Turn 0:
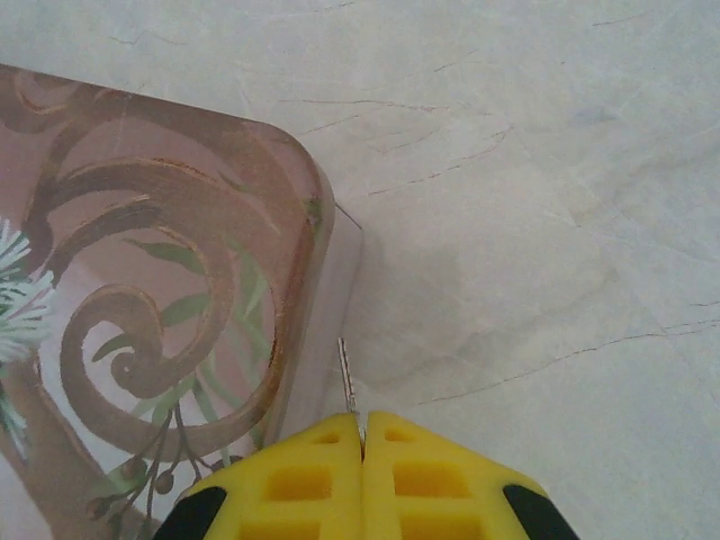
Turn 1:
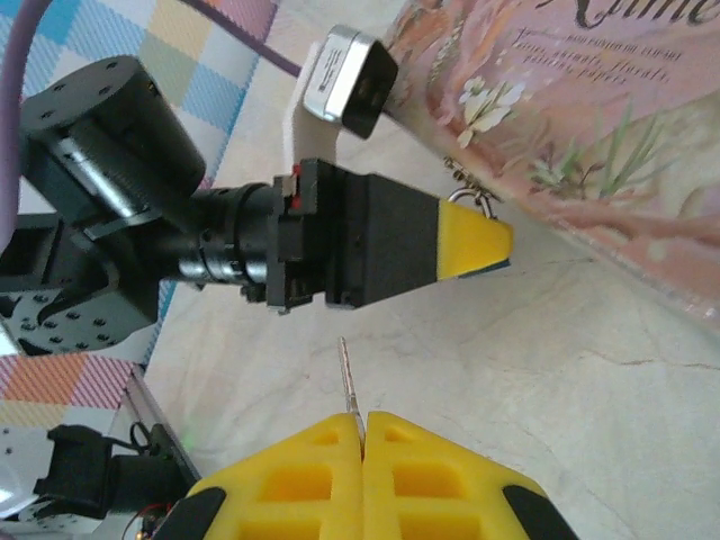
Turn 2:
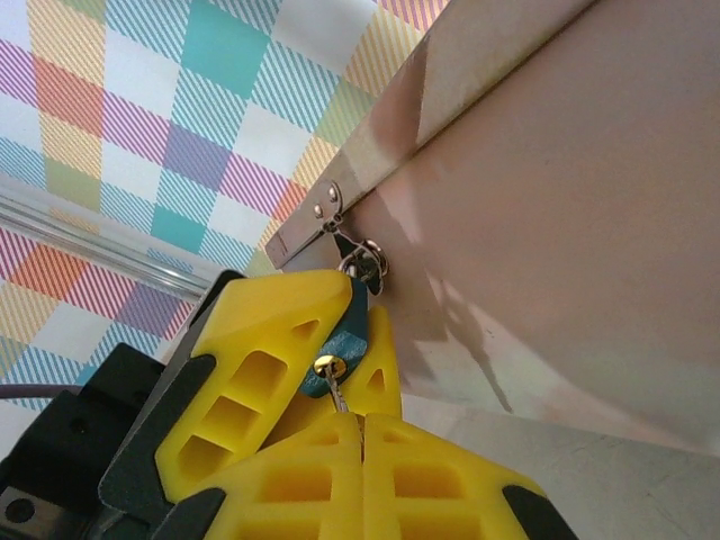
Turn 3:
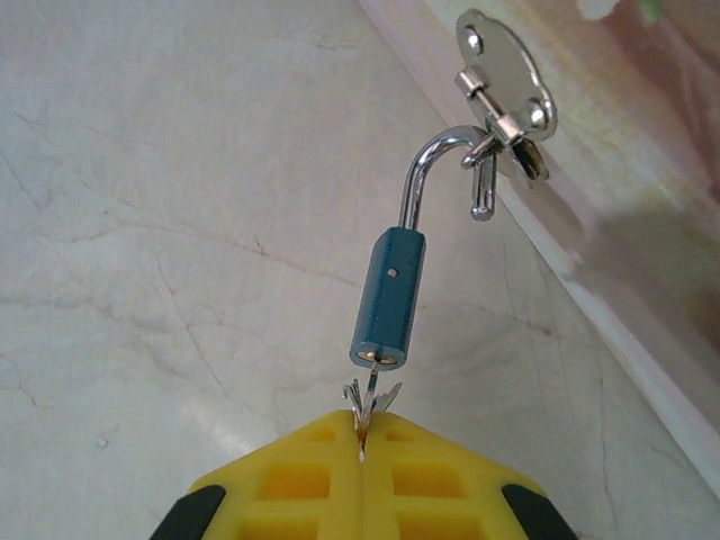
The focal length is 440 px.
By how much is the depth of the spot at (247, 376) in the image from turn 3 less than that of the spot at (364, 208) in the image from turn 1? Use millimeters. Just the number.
51
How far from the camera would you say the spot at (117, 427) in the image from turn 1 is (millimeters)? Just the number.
722
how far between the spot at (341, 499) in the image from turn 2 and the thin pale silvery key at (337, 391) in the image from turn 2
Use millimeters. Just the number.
47
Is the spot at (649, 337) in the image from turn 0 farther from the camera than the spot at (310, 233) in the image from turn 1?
no
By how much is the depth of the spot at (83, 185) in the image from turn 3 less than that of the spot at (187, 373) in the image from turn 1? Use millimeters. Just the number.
382
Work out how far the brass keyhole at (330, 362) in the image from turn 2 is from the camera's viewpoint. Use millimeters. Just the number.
108
